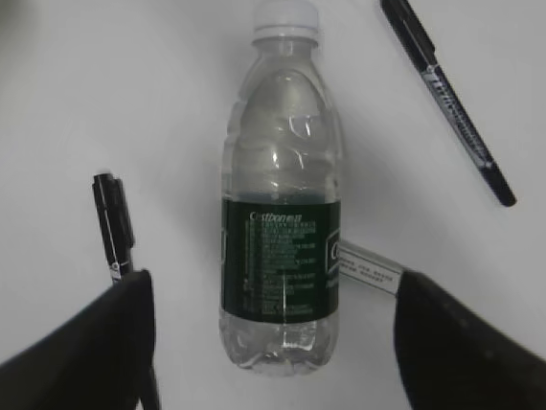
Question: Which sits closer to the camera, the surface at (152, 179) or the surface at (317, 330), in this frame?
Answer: the surface at (317, 330)

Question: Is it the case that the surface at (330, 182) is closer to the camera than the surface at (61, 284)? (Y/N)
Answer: Y

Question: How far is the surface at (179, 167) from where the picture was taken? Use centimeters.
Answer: 26.3 cm

